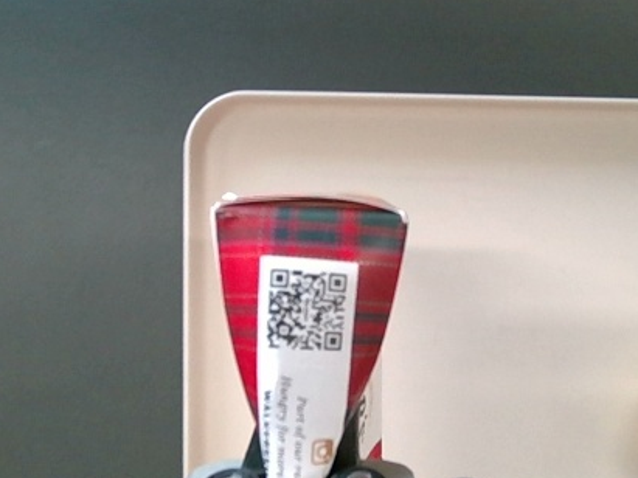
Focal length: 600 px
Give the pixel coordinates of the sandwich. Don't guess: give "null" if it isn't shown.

null

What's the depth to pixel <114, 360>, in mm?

359

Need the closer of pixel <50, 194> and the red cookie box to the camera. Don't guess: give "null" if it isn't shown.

red cookie box

